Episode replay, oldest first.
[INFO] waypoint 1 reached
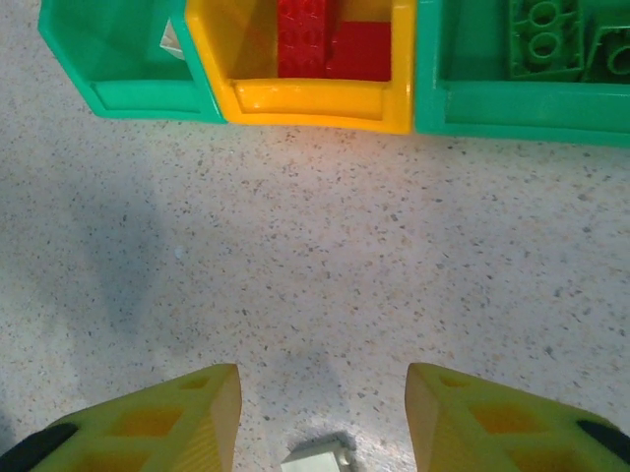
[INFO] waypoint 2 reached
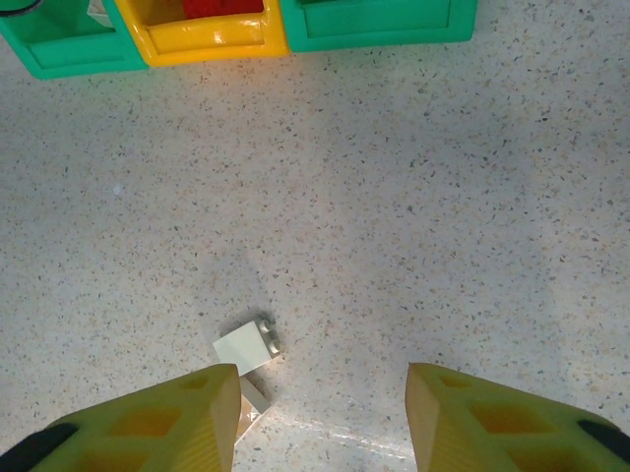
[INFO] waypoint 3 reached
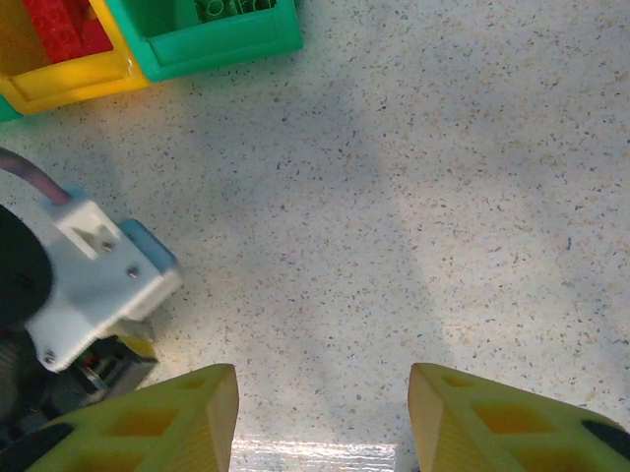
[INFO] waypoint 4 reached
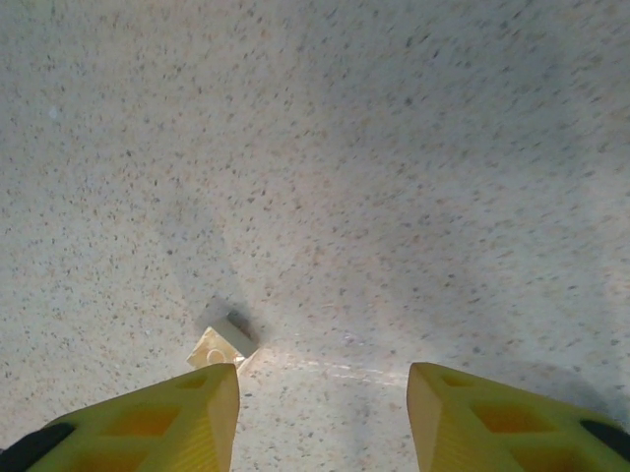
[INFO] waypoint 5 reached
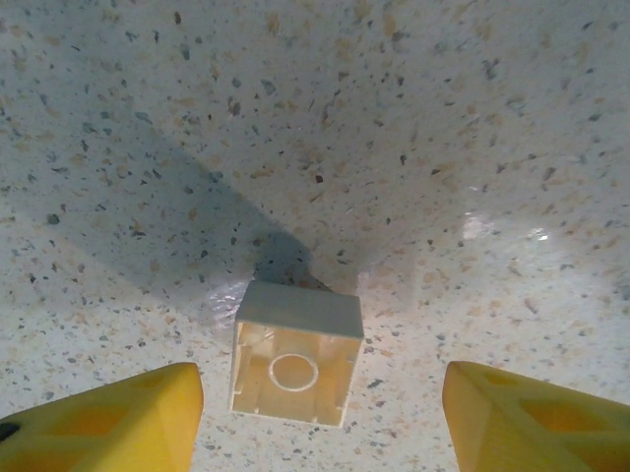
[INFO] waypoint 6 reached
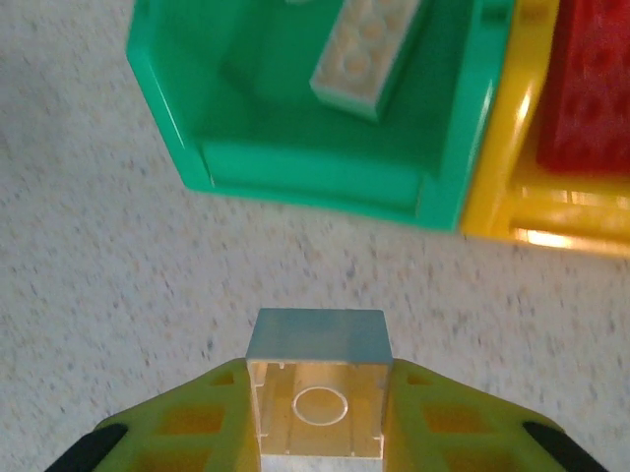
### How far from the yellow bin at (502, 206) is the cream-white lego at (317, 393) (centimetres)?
9.0 centimeters.

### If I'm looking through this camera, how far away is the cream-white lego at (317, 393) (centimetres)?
8.7 centimeters.

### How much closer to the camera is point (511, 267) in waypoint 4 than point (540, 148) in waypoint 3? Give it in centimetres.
4.3 centimeters.

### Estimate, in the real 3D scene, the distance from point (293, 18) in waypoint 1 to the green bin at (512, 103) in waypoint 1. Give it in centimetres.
13.5 centimeters.

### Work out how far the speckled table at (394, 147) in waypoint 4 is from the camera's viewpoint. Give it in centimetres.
21.8 centimeters.

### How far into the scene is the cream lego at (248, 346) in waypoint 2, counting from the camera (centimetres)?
27.8 centimeters.

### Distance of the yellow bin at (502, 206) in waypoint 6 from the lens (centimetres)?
13.1 centimeters.

